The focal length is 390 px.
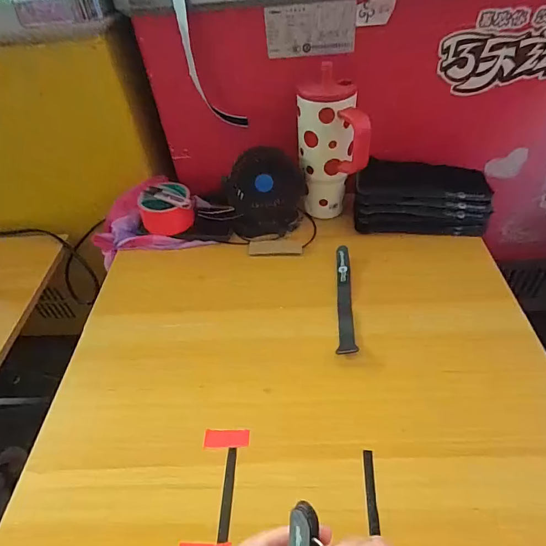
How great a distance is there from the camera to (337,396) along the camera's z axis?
0.459 m

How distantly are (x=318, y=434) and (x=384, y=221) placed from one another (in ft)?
1.147

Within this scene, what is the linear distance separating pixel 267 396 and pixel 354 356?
11.7 centimetres

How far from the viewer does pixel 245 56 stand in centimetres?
57.3

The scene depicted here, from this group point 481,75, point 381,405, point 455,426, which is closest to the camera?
point 455,426

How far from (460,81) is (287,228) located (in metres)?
0.338

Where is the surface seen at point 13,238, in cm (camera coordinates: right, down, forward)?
(-56.8, -7.6, 85.8)

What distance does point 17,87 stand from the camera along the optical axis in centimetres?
81.0

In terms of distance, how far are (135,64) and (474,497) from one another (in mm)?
725

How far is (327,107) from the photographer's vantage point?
542 mm

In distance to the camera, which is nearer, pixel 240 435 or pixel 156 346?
pixel 240 435

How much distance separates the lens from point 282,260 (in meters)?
0.620

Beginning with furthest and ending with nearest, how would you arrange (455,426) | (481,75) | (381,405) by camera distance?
1. (481,75)
2. (381,405)
3. (455,426)

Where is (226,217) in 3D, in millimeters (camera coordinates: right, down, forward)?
(-81, -96, 681)

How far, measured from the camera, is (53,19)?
540mm

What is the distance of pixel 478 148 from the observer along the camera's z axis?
67.8cm

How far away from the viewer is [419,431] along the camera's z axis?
0.412 m

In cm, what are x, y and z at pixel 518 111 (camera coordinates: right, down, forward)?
(38.7, -25.6, 61.8)

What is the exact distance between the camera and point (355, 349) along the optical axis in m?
0.483

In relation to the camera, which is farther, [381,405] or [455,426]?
[381,405]

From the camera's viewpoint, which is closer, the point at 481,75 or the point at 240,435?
the point at 240,435

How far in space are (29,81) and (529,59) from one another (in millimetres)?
907

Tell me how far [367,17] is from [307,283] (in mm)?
373
